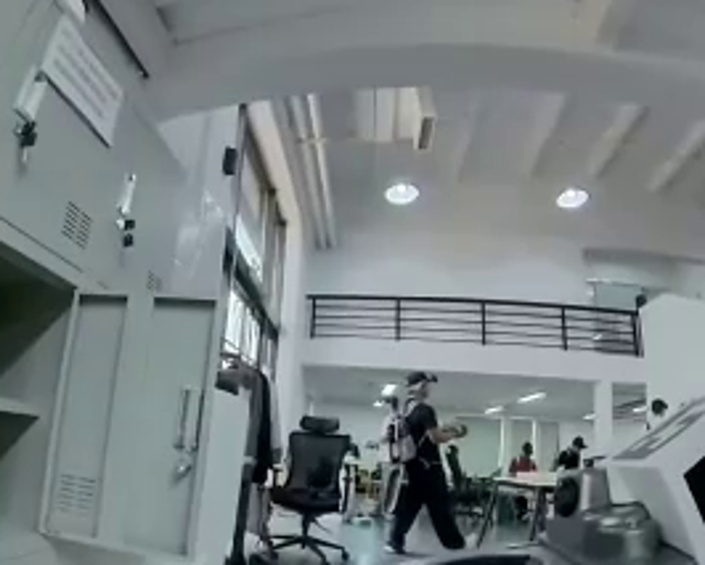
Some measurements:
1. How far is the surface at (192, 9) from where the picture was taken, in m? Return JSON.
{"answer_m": 1.627}
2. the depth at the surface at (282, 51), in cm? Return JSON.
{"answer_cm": 169.5}
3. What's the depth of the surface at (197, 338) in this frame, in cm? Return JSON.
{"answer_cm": 58.0}
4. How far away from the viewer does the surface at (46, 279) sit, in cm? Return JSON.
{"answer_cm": 50.4}
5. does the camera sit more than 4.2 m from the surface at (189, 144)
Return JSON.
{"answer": false}
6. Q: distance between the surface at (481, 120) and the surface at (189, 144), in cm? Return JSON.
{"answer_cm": 434.7}
